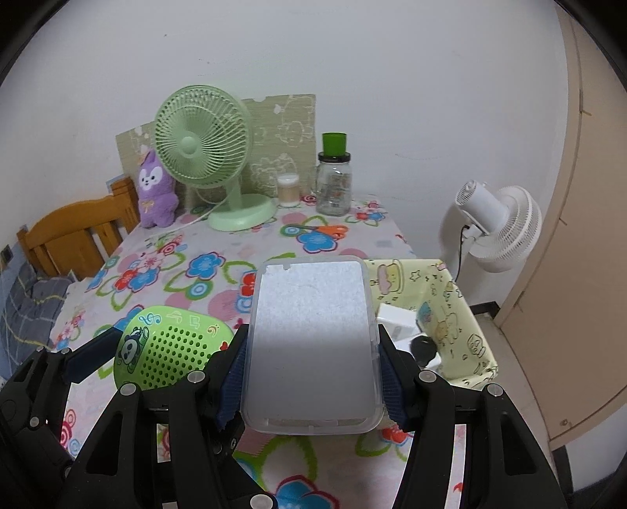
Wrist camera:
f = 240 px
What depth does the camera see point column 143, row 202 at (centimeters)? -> 51.0 centimeters
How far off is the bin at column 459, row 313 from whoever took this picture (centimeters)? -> 20.3 centimeters
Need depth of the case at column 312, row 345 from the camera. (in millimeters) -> 96 millimeters
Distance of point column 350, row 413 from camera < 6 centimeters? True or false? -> false
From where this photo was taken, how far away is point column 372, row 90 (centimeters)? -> 48.2 centimeters
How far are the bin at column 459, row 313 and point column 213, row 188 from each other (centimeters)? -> 65.7 centimeters
